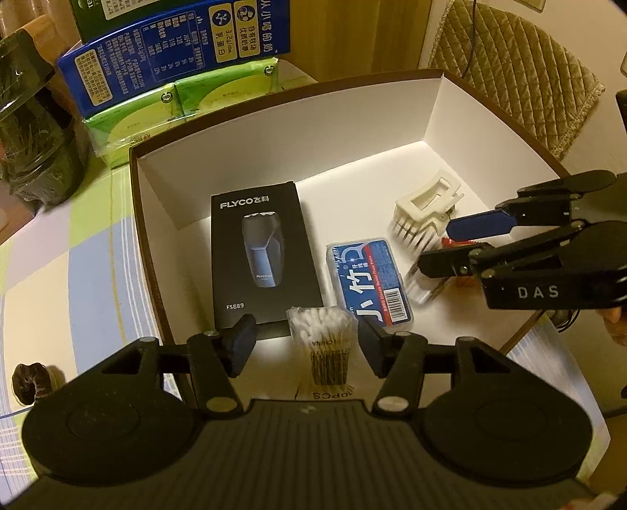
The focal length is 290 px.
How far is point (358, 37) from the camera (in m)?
0.553
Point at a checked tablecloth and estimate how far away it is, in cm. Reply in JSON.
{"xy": [78, 255], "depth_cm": 27.2}
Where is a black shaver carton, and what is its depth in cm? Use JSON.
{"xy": [262, 255], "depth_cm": 22.3}
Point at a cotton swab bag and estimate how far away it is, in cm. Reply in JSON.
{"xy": [321, 345], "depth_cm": 17.6}
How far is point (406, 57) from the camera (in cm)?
67.4
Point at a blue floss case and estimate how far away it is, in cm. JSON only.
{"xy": [368, 282], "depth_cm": 22.8}
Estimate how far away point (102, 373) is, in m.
0.062
